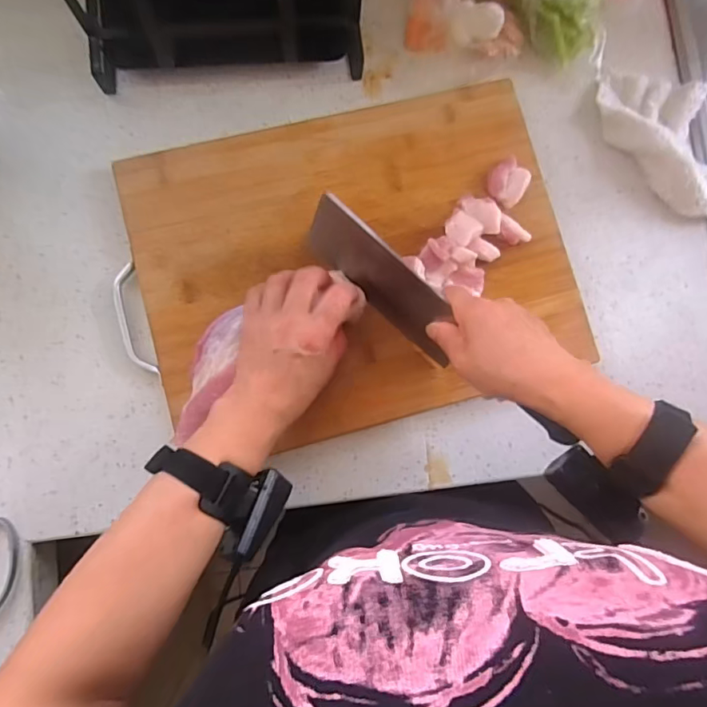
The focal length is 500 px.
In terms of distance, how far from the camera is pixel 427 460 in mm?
469

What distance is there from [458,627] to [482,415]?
0.993 ft

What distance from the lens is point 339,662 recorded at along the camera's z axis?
0.17 metres

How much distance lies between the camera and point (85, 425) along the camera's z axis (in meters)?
0.45

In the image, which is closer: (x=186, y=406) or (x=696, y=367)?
(x=186, y=406)

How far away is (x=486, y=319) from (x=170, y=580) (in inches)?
10.61

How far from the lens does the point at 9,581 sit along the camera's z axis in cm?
43.2

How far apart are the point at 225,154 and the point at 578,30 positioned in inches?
14.42

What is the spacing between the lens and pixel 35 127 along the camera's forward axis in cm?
47.1

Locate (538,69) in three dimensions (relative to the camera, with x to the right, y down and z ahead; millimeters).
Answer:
(194, -299, 514)

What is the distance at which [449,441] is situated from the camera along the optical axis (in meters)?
0.47

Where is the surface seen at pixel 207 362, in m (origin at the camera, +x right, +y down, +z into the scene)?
(-0.127, 0.008, 0.435)

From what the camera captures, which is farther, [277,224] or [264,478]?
[277,224]

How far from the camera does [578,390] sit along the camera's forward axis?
0.32 meters

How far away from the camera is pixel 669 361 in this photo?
0.49 m

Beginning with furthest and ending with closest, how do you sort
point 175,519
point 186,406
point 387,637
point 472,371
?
1. point 186,406
2. point 472,371
3. point 175,519
4. point 387,637

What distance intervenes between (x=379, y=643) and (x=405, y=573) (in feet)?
0.12

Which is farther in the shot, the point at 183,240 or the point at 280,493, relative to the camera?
the point at 183,240

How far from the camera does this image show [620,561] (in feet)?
0.66

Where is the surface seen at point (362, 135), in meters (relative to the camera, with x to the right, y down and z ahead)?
(0.009, -0.209, 0.474)

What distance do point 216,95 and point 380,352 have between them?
0.997 ft

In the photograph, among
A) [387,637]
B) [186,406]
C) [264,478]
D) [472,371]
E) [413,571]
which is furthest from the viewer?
[186,406]

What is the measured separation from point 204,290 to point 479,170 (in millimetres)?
287
